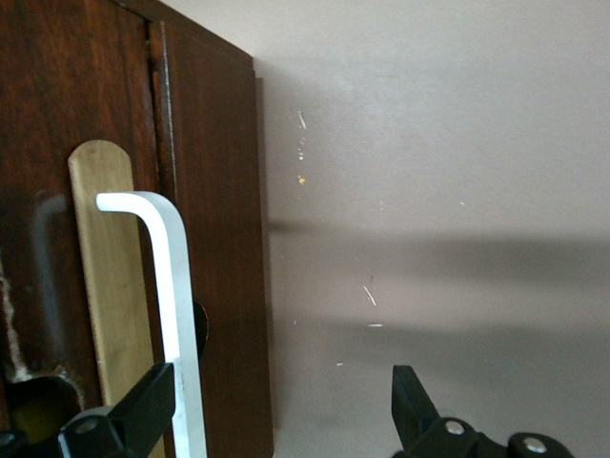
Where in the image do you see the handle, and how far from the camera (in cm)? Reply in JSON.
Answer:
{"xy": [178, 305], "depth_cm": 14.8}

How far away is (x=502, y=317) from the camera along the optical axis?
0.255 metres

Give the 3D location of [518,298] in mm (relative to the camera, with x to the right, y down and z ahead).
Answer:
(143, 44, 250)

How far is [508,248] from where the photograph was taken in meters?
0.246

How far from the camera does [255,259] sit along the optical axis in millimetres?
283

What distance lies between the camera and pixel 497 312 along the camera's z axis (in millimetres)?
256

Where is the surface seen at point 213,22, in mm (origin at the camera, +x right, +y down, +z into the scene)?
(-72, -162, 282)

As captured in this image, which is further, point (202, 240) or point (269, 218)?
point (269, 218)

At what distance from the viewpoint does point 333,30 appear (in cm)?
25.6

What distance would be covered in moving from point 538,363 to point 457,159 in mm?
152

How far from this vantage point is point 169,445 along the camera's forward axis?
0.181 metres

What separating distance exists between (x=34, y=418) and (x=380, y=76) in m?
0.256

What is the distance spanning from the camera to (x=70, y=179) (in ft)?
0.442

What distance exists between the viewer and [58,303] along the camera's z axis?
0.432 feet

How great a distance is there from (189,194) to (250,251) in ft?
0.282

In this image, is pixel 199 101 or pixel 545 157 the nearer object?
pixel 199 101

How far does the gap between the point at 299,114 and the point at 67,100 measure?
6.63 inches

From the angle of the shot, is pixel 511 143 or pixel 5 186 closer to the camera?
pixel 5 186
